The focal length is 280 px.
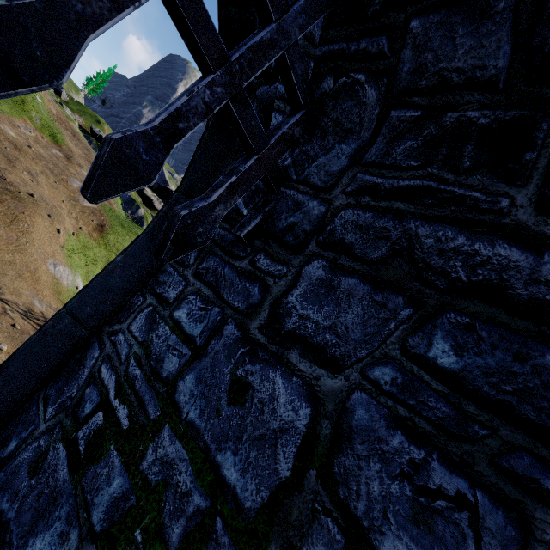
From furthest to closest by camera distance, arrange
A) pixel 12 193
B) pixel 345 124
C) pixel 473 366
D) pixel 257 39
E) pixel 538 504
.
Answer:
pixel 12 193 > pixel 345 124 > pixel 257 39 > pixel 473 366 > pixel 538 504

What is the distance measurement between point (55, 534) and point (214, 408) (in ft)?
3.53

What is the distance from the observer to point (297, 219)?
1.88 meters

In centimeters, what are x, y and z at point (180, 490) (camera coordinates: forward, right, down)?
(134, -46, 105)

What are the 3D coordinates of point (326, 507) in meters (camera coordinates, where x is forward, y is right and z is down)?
(1.07, 0.20, 0.91)

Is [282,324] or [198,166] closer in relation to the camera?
[282,324]

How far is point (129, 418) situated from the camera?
1.72 metres

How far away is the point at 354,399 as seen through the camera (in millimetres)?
1237

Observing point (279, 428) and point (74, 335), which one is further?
point (74, 335)

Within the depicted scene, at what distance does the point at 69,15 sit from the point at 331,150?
4.65 feet

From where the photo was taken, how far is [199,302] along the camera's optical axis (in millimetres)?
2064

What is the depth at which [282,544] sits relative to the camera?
106cm

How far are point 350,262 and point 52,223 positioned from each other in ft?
58.8

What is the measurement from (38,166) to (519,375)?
85.6 ft

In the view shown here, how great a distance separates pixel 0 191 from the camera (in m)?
12.4

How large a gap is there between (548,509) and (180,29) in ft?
7.85

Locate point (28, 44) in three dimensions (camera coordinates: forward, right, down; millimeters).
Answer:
(1021, -914, -856)

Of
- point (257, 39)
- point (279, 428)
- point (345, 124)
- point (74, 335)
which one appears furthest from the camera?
point (74, 335)

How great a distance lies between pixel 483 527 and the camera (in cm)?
88

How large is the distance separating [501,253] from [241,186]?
1.44 metres

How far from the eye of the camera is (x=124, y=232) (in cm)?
2388

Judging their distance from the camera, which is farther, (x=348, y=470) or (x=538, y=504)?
(x=348, y=470)

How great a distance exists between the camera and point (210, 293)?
2.07m
